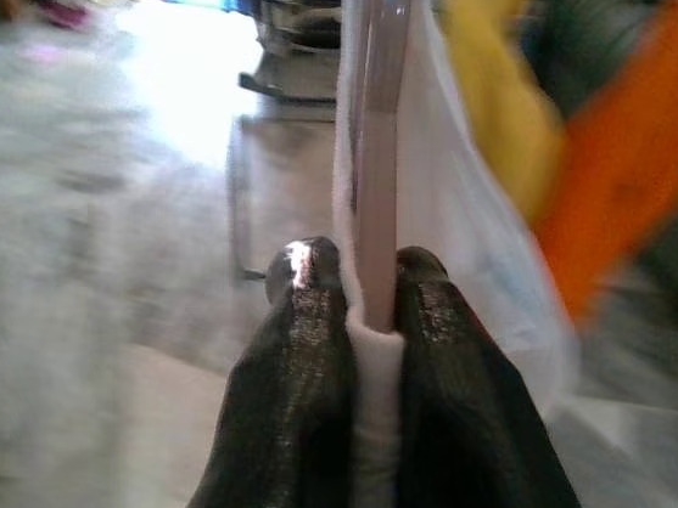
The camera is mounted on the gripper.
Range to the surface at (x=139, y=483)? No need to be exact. 30 in
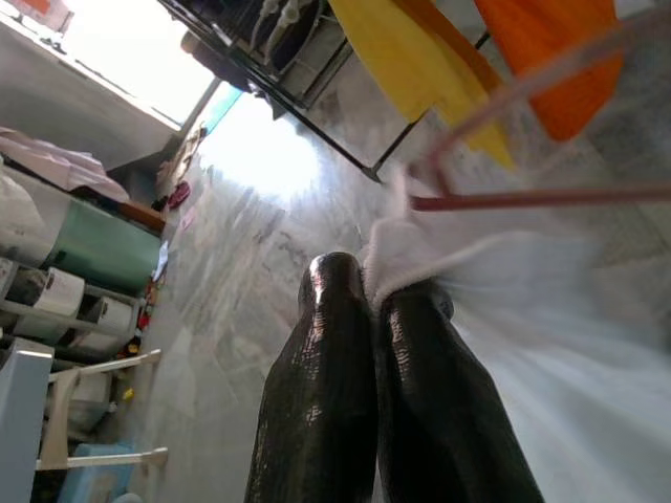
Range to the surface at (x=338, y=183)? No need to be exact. 58 in
